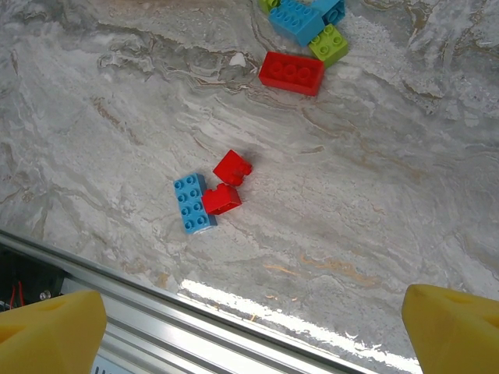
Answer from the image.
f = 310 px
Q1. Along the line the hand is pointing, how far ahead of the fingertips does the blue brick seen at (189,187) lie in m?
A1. It's 0.245m.

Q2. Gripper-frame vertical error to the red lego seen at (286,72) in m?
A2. 0.045m up in the tool frame.

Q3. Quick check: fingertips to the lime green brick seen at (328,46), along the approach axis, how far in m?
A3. The lime green brick seen at (328,46): 0.280m.

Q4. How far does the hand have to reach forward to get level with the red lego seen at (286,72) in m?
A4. 0.277m more.

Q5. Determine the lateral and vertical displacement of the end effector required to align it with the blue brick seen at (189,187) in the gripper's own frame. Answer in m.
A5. Go 0.069m left and 0.076m down.

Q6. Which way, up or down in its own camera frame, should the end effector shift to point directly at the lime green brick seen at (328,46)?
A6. Up, in its own frame.

